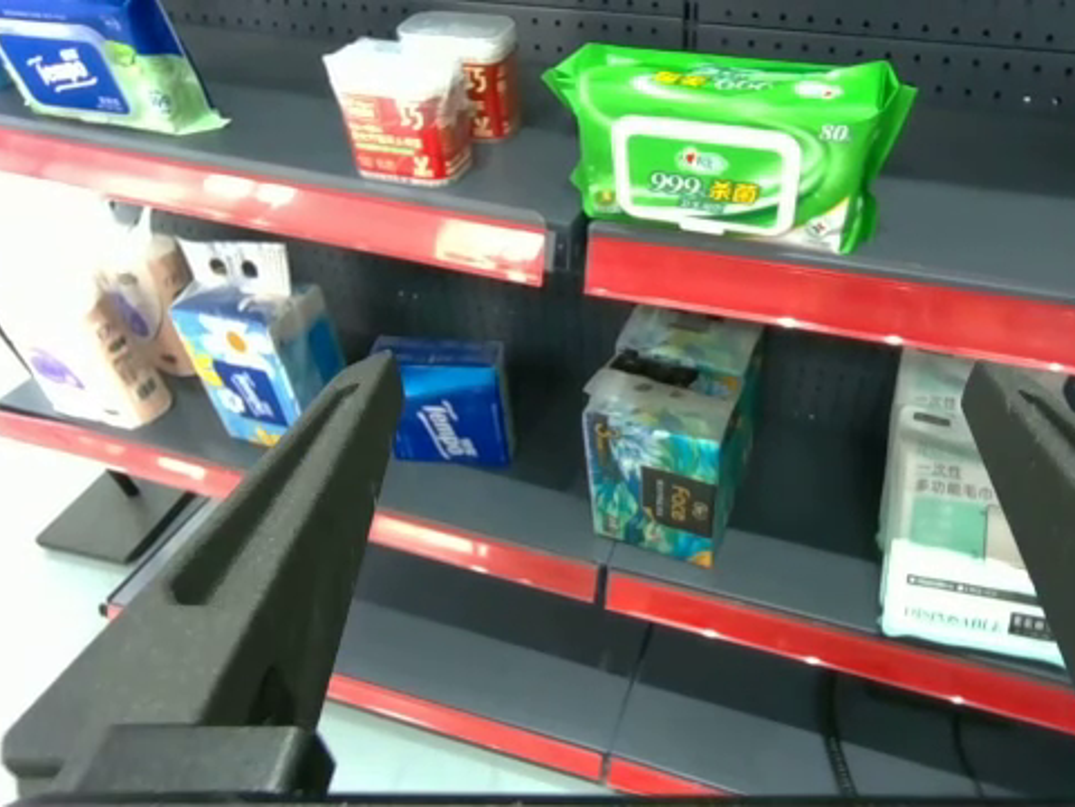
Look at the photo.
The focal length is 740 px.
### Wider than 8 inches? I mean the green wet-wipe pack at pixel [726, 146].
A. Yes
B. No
B. No

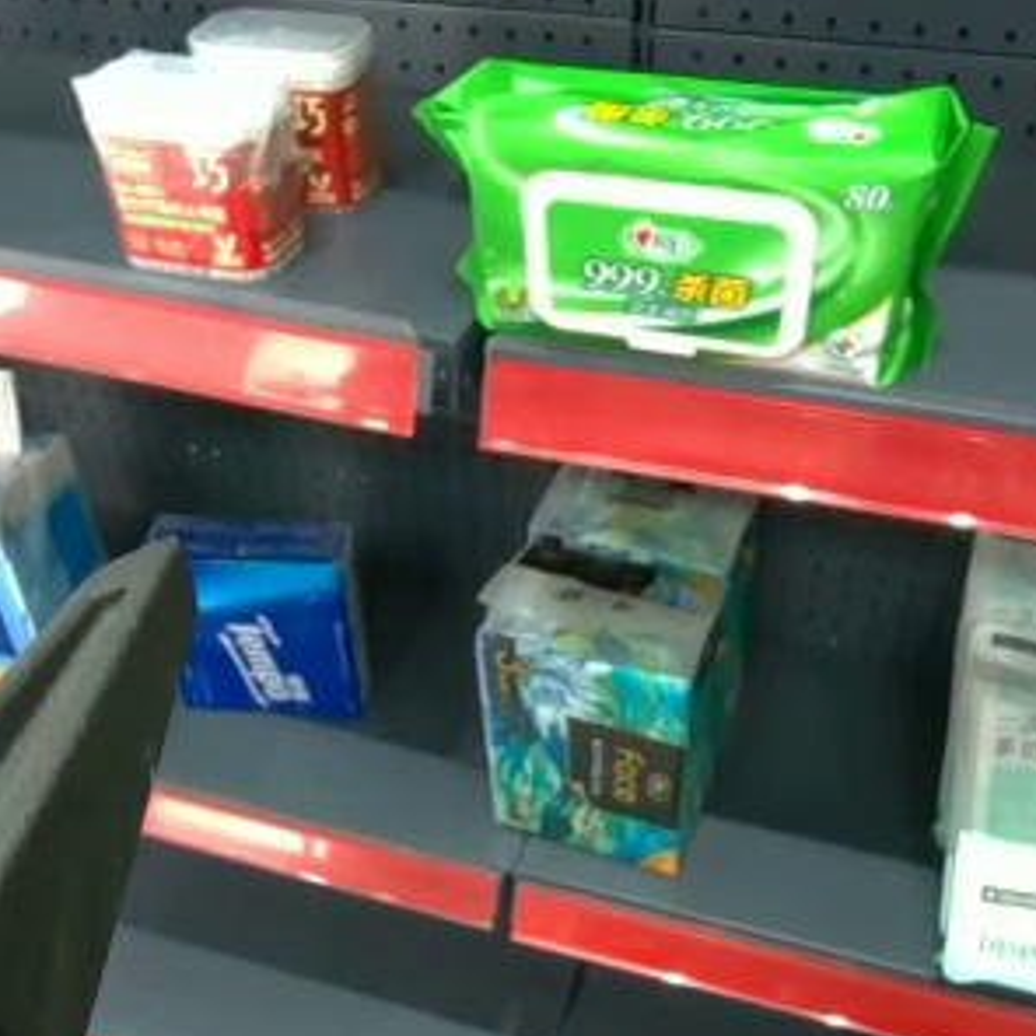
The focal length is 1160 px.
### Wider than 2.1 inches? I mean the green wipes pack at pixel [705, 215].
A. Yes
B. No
A. Yes

